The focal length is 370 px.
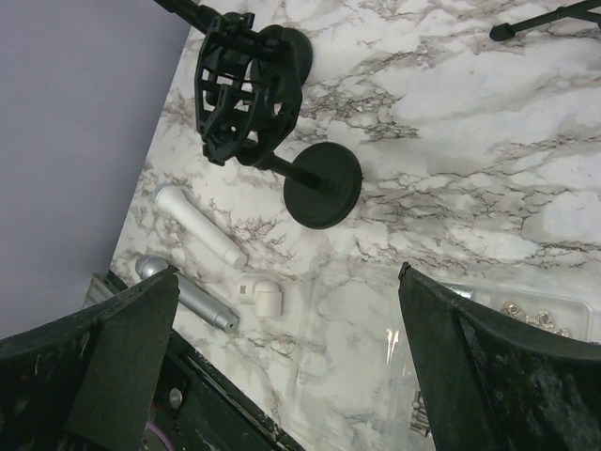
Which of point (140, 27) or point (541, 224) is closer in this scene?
point (541, 224)

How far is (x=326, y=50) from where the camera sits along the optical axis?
1.661ft

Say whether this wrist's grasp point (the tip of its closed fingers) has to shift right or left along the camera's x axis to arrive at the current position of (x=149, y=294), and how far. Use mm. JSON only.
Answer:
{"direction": "left", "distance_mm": 44}

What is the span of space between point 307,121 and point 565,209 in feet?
1.044

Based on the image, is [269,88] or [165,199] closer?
[269,88]

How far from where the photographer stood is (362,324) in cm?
40.6

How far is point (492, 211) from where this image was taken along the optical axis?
346 millimetres

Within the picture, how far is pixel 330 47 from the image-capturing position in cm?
50.4

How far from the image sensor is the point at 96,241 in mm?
763

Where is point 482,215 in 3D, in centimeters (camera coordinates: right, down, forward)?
(17.2, -1.1, 35.1)

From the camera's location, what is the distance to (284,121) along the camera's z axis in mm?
251

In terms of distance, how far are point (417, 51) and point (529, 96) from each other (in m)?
0.138

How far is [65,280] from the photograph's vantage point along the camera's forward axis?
29.22 inches

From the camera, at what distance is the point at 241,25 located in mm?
258

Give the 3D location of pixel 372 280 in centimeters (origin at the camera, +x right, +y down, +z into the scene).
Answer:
(7.6, 5.8, 40.7)

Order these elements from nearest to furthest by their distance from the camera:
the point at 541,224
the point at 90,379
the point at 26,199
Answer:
the point at 90,379 < the point at 541,224 < the point at 26,199

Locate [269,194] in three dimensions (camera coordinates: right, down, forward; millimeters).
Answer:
(-48, -47, 523)

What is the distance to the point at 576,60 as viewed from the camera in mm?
327

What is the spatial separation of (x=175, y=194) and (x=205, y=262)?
4.84 inches

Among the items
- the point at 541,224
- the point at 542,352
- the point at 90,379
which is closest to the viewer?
the point at 542,352

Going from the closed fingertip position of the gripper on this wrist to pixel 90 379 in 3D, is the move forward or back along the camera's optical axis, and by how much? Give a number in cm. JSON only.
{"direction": "back", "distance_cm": 6.2}

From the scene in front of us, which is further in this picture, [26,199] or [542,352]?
[26,199]

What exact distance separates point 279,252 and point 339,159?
146 mm

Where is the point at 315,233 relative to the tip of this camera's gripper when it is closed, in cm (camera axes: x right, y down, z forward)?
(2.2, -1.2, 31.5)

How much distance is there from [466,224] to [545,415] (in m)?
0.321

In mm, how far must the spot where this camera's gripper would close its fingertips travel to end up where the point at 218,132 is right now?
150

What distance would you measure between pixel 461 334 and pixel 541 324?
27.2cm
